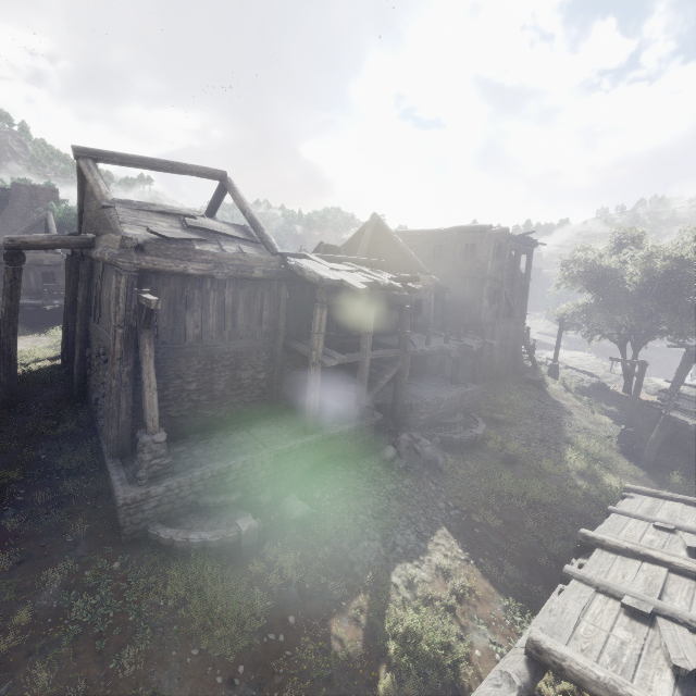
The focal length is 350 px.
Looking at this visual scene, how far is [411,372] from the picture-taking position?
19344 millimetres

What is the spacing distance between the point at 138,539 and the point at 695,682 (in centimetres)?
1072

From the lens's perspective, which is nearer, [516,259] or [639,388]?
[639,388]

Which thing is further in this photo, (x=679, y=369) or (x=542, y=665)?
(x=679, y=369)

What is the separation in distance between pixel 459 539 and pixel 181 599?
7.61 meters

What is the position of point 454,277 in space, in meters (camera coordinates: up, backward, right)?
(4.57, -22.66, 6.90)

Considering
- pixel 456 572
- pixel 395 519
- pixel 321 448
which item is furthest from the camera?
pixel 321 448

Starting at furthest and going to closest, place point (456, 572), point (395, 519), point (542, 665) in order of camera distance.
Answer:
point (395, 519)
point (456, 572)
point (542, 665)

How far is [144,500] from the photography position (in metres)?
8.36

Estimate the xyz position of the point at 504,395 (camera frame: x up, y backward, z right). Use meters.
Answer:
(-2.83, -20.83, 9.34)

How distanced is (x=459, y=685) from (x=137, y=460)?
8821 millimetres

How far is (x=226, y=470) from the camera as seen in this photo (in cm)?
962

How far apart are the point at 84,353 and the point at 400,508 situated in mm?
12474

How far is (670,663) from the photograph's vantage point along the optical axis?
521 cm

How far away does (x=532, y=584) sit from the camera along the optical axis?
31.6 feet

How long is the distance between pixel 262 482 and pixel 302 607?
3567 millimetres

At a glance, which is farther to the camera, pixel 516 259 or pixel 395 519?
pixel 516 259

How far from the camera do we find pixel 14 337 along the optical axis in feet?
38.0

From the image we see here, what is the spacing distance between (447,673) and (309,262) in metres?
11.6

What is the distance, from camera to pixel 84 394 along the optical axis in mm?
13047

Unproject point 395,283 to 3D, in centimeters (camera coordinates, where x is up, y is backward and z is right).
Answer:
(235, -1262, 172)

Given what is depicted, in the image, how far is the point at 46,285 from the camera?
24.8m

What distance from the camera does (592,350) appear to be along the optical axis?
182 feet
